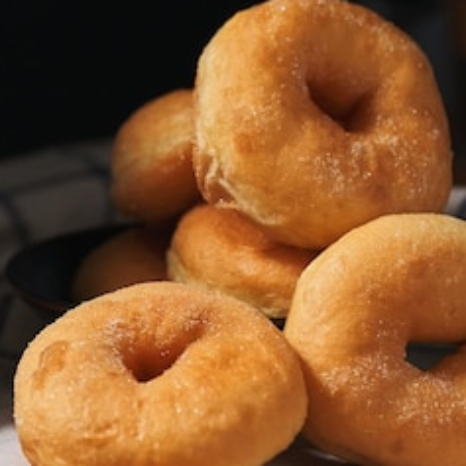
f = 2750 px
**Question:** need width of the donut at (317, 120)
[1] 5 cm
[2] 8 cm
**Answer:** [2] 8 cm

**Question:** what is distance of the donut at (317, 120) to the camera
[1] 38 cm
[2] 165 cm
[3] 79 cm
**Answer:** [3] 79 cm

